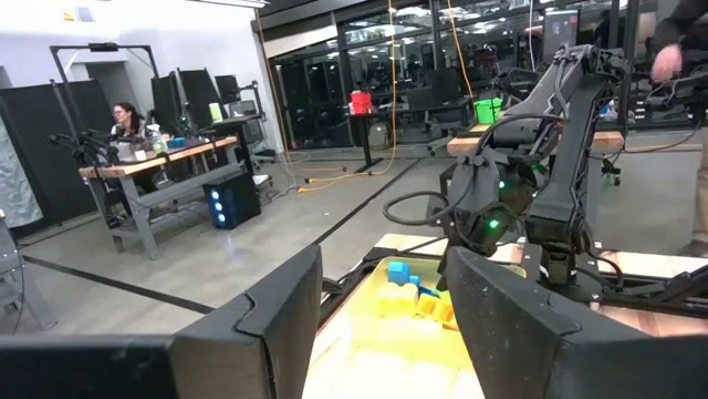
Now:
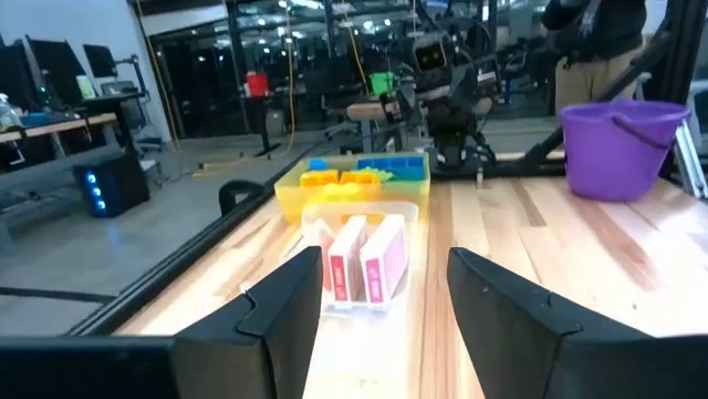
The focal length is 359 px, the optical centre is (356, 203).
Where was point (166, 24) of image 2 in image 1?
[284, 47]
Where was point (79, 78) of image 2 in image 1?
[211, 105]
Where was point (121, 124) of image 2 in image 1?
[241, 142]
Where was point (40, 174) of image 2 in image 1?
[177, 192]
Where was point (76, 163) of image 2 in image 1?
[204, 182]
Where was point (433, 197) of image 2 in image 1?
hidden
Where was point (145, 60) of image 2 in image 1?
[265, 80]
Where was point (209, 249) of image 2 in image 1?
hidden
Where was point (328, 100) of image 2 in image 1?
[431, 114]
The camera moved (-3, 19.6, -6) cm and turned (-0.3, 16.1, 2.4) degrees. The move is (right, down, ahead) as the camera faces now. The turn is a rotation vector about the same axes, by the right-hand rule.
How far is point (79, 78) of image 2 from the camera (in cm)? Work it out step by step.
Same point in image 1: (211, 105)
Lens distortion: small
Corrected for the turn = (211, 105) rotated by (0.3, -16.1, -2.4) degrees = (69, 95)
Disparity in y = 95 − 78 = 17 px
Pixels from centre = 95 − 203 = -108 px
Depth = (focal length × move down − pixels from centre × move ahead) / disparity = (359 × 19.6 − (-108) × (-6)) / 17 = (7036.4 − 648) / 17 = 6388.4 / 17 = 375.8 cm
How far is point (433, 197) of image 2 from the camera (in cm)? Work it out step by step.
Same point in image 1: hidden, so can't triangulate
Depth by eye ≈ 66.1 cm
